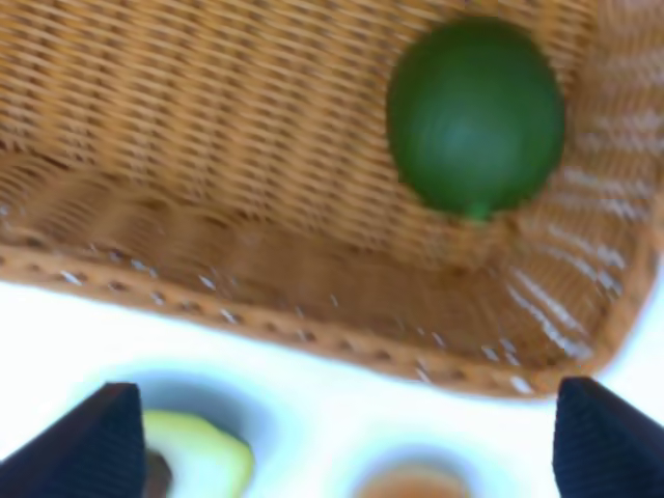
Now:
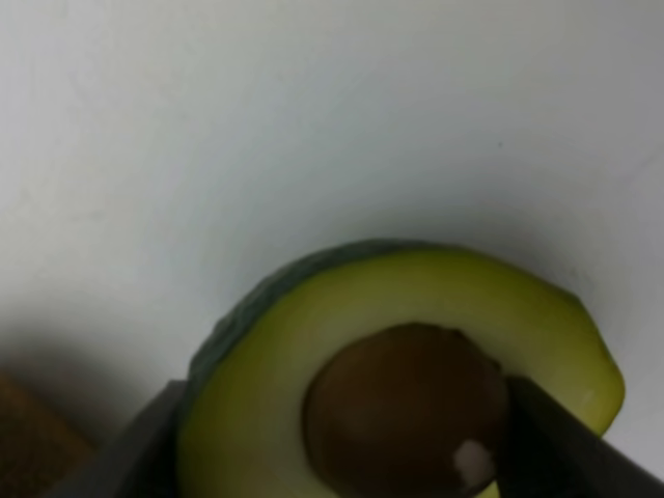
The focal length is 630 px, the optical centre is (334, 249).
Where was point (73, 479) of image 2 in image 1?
on the gripper
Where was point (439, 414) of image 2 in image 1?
out of view
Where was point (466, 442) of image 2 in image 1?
out of view
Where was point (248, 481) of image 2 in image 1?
out of view
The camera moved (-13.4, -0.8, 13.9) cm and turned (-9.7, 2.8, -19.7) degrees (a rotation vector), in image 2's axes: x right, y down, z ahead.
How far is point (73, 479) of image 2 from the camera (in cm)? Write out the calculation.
In image 1: it moves with the camera, so can't triangulate
Estimated depth ≈ 8.5 cm
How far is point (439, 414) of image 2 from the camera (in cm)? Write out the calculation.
In image 1: out of view, so can't triangulate
Estimated depth ≈ 9.2 cm
